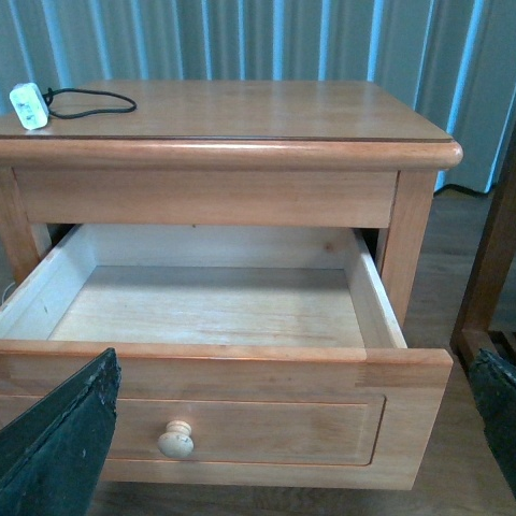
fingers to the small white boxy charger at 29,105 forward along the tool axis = 34.5 cm
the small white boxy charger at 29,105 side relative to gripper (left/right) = left
